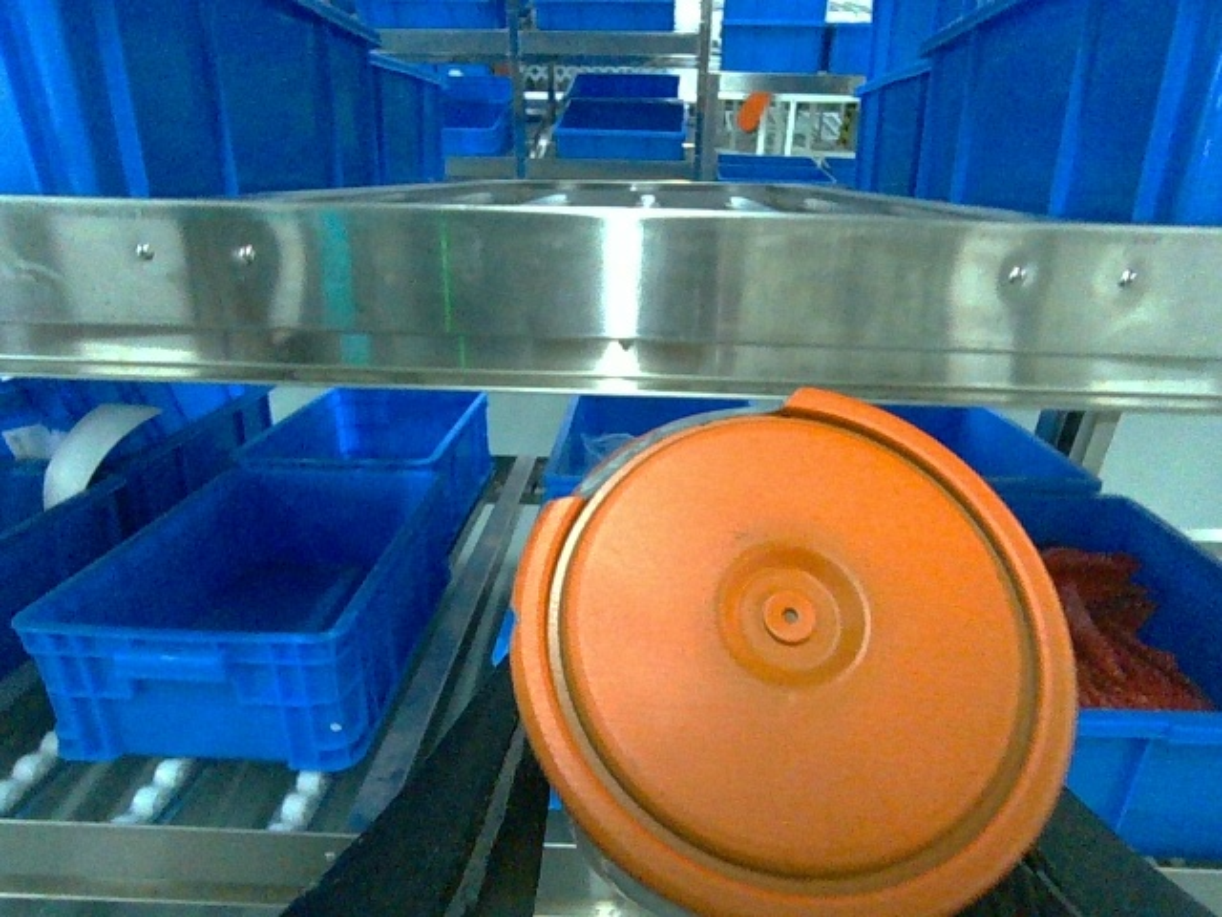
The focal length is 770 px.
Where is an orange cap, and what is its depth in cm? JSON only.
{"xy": [795, 658], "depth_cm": 6.6}
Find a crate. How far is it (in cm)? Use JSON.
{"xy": [214, 648], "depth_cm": 68.3}
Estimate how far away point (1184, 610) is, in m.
0.921
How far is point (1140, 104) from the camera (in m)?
0.422
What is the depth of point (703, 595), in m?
0.066
